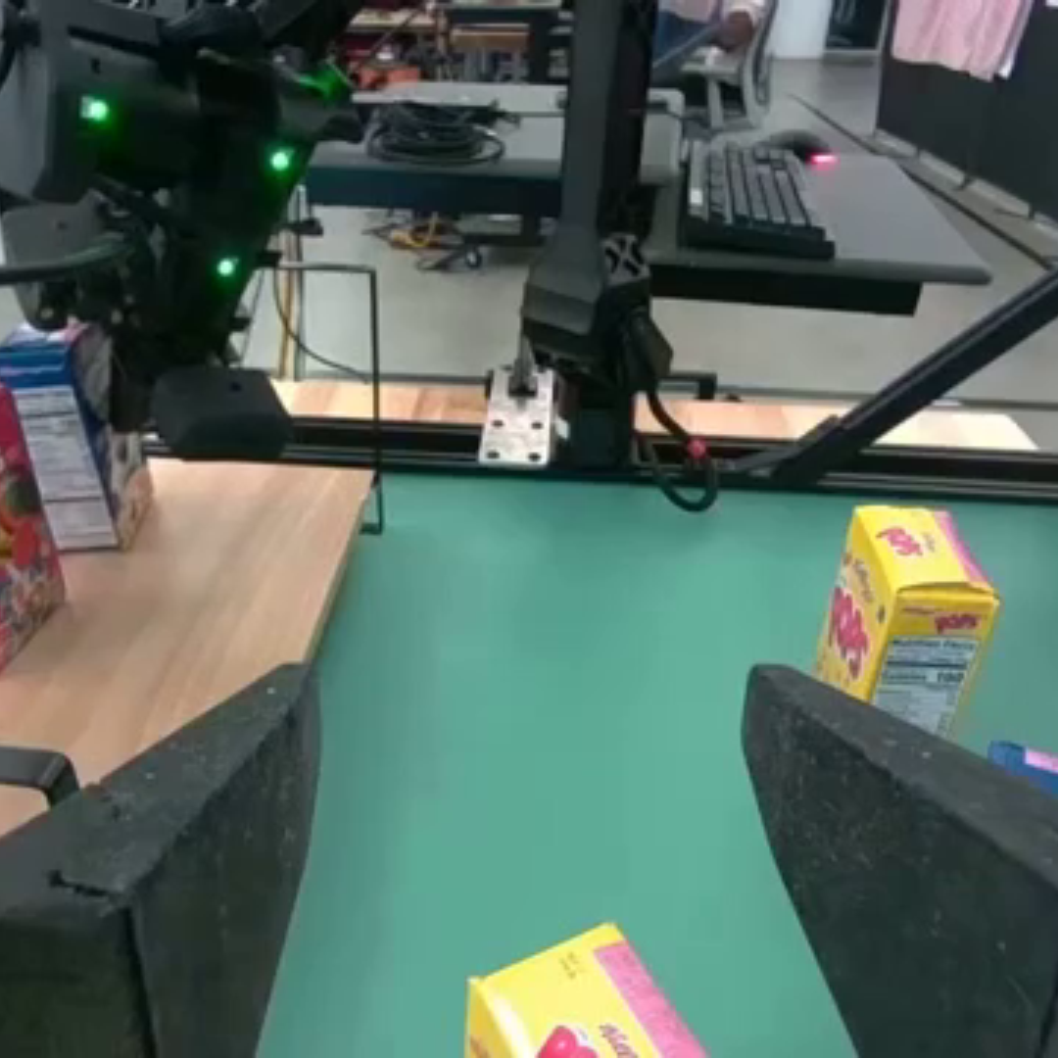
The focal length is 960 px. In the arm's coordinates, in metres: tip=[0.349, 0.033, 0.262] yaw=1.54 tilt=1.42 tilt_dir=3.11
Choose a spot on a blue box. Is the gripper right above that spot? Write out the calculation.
Blue box: pixel (54, 436)
Where the gripper would land: below the image
Gap right in the image ≈ -0.219 m
Gap up in the image ≈ 0.372 m
Image right, in the arm's axes = (cos(yaw), sin(yaw)) = (cos(1.54), sin(1.54)) = (0.031, 1.000)
Image up, in the arm's axes = (-sin(yaw), cos(yaw)) = (-1.000, 0.031)
Move = gap right × image right + gap up × image up = -0.219 × (0.031, 1.000) + 0.372 × (-1.000, 0.031) = (-0.379, -0.207) m
Goal = tip + move = (0.349, 0.033) + (-0.379, -0.207) = (-0.030, -0.174) m
Length of the move = √((-0.379)² + (-0.207)²) = 0.432 m
Lined up (within 0.02 m)? 0.432 ≥ 0.02, so no
